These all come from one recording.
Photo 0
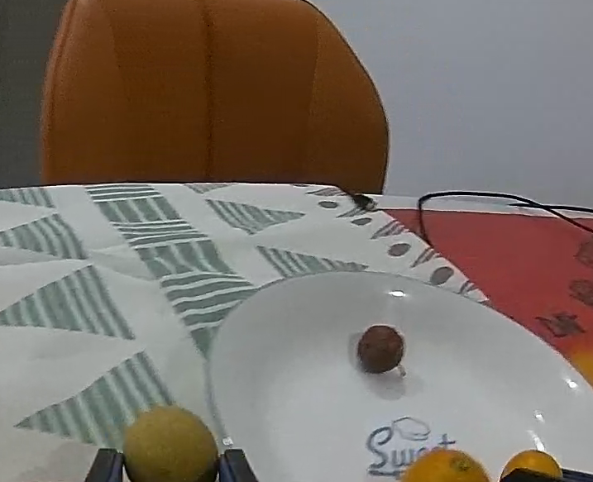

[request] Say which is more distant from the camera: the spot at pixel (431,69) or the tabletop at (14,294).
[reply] Of the spot at pixel (431,69) and the tabletop at (14,294), the more remote from the camera is the spot at pixel (431,69).
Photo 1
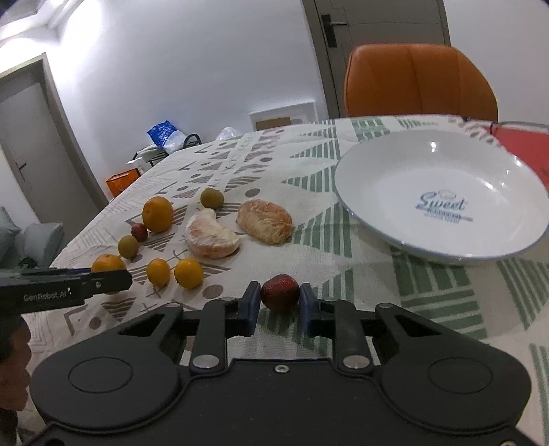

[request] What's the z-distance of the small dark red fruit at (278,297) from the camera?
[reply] The range from the camera to the small dark red fruit at (278,297) is 14.2 cm.
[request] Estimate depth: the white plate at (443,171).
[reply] The distance from the camera to the white plate at (443,171) is 23.7 cm.
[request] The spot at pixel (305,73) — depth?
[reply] The camera depth at the spot at pixel (305,73) is 142.7 cm.
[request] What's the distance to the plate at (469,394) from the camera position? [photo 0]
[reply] The camera depth at the plate at (469,394) is 31.8 cm.
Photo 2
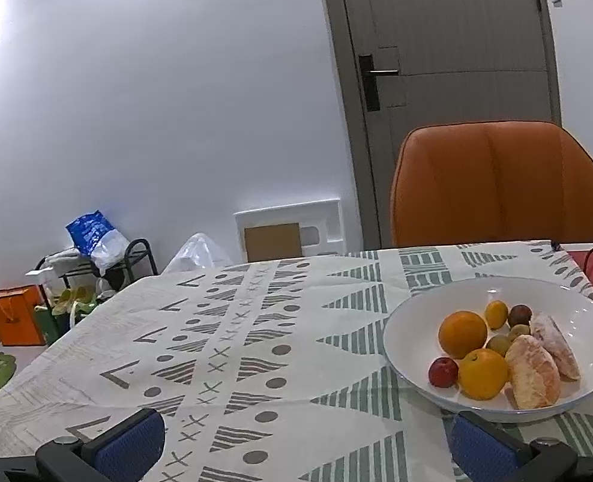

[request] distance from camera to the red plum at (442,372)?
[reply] The red plum at (442,372) is at a depth of 32.4 cm.
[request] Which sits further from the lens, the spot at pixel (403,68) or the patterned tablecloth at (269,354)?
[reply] Between the patterned tablecloth at (269,354) and the spot at pixel (403,68), the object deeper in the scene is the spot at pixel (403,68).
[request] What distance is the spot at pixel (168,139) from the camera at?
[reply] The photo places the spot at pixel (168,139) at a depth of 193.2 cm.
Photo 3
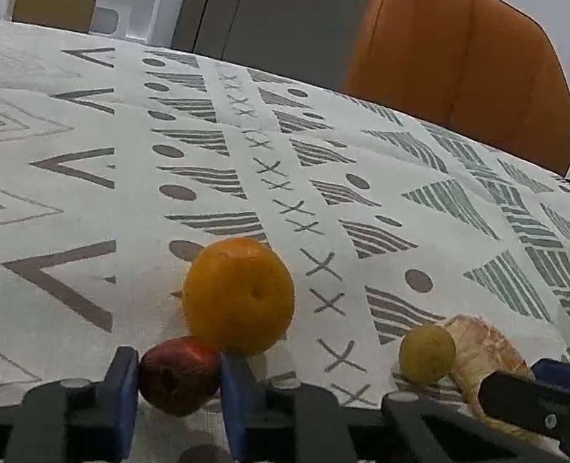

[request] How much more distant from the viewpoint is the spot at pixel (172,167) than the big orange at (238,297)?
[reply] From the viewpoint, the spot at pixel (172,167) is farther than the big orange at (238,297) by approximately 10.2 cm.
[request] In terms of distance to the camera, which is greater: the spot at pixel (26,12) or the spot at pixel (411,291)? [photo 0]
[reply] Of the spot at pixel (26,12) and the spot at pixel (411,291), the one with the larger depth is the spot at pixel (26,12).
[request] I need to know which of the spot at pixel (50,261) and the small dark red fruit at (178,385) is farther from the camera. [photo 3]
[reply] Checking the spot at pixel (50,261) against the small dark red fruit at (178,385), the farther from the camera turns out to be the spot at pixel (50,261).
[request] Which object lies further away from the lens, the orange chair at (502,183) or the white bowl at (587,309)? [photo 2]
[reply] Between the white bowl at (587,309) and the orange chair at (502,183), the one that lies farther from the camera is the orange chair.
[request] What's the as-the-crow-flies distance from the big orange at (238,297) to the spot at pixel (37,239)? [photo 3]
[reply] Taking depth into account, the big orange at (238,297) and the spot at pixel (37,239) are 8.7 cm apart.
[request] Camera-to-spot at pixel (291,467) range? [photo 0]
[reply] From the lens, the spot at pixel (291,467) is about 24.5 cm away.
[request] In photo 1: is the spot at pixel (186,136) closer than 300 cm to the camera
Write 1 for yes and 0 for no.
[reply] 1
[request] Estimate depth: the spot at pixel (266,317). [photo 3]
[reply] By my estimate, the spot at pixel (266,317) is 18.5 cm from the camera.
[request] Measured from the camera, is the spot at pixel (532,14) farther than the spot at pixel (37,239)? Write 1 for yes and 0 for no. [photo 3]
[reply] 1
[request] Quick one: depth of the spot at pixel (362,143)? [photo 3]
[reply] From the lens, the spot at pixel (362,143) is about 40.6 cm away.
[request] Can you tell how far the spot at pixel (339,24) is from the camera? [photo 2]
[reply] The spot at pixel (339,24) appears at a camera distance of 164.8 cm.
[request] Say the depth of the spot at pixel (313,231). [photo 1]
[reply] The distance from the camera to the spot at pixel (313,231) comes out to 22.2 cm.
